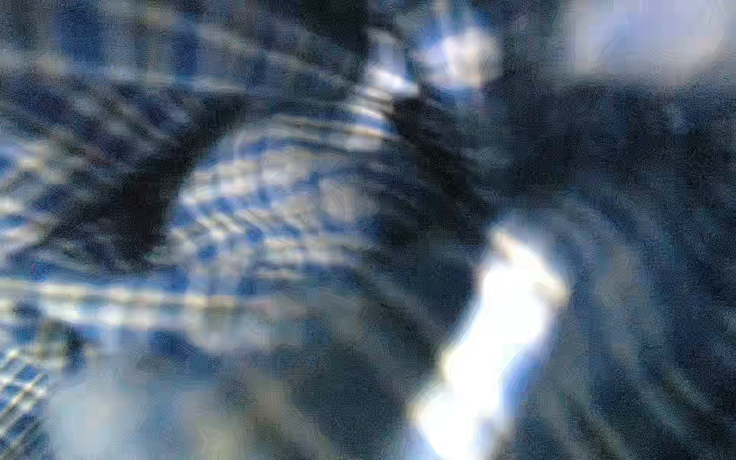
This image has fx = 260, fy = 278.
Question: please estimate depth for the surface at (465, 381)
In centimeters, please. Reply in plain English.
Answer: It's 4.6cm away.

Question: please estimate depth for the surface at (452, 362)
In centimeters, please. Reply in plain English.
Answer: It's 4.5cm away.

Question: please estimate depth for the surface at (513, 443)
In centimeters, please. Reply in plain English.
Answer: It's 5.8cm away.

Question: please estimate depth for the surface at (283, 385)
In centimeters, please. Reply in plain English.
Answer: It's 4.5cm away.

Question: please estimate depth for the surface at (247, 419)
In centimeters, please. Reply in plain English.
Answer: It's 6.1cm away.

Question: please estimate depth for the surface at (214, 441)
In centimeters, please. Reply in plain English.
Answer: It's 6.2cm away.

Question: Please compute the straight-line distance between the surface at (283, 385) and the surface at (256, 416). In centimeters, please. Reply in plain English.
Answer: The distance is about 2.4cm.

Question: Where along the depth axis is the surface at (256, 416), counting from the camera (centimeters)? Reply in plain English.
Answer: Depth: 6.0cm.

